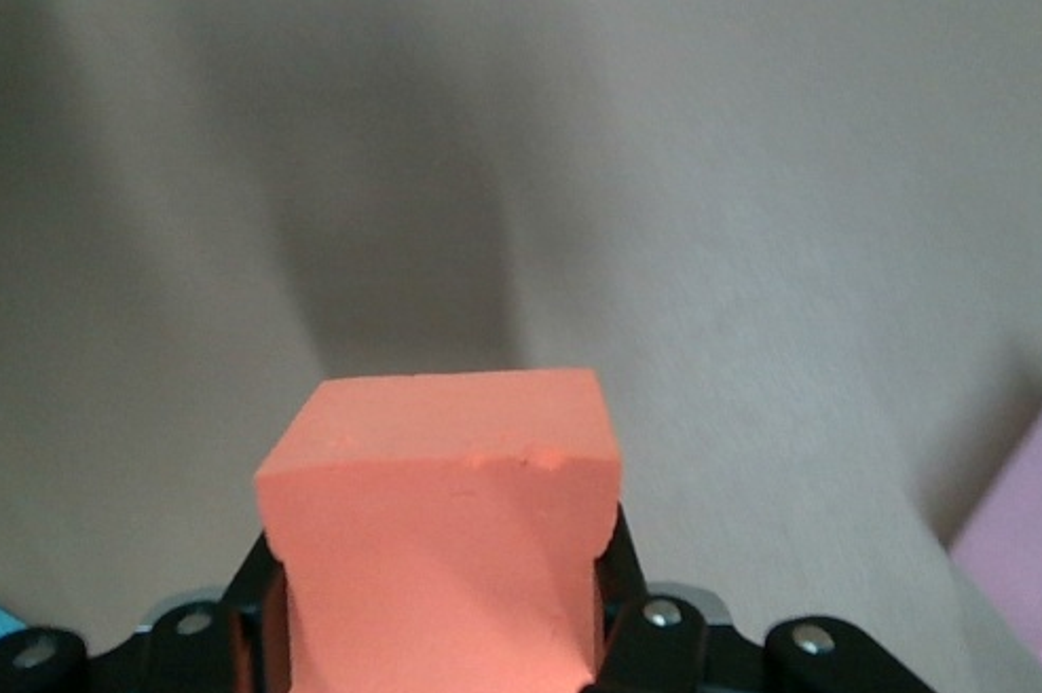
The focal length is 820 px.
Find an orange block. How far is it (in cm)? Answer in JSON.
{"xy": [440, 508], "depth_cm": 13.4}
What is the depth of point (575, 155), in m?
0.269
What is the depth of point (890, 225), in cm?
26.1
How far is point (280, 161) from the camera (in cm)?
27.9
